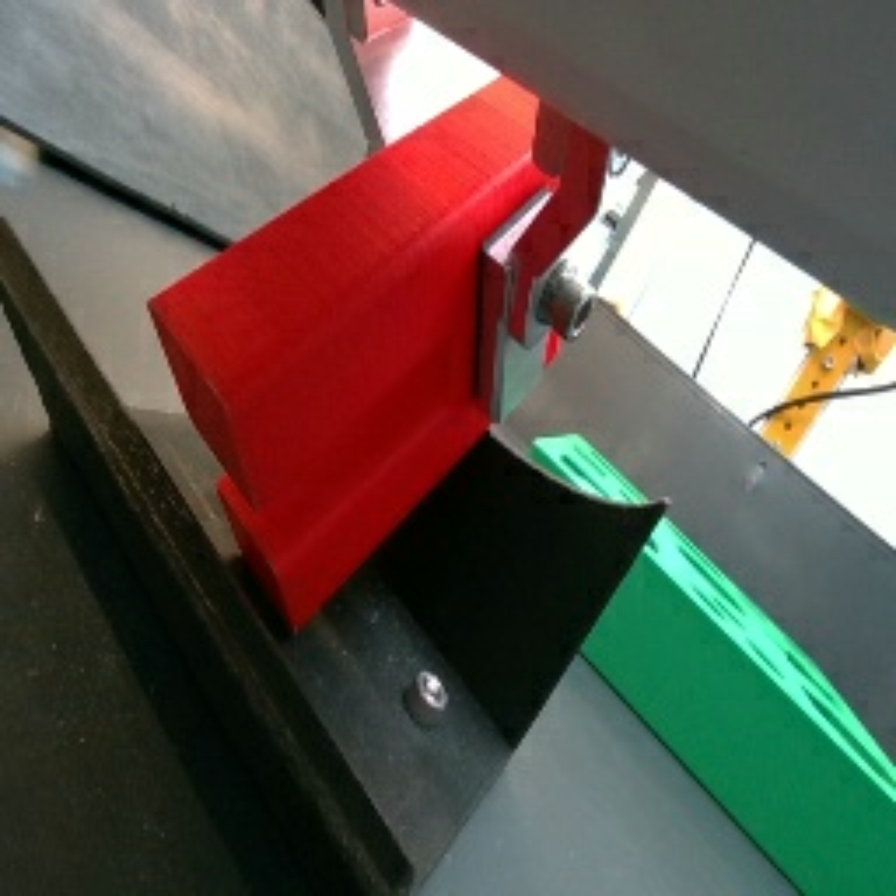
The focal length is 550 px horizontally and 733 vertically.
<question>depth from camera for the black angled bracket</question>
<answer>124 millimetres.</answer>
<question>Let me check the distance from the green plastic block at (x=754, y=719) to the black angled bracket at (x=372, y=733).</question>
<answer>199 millimetres.</answer>
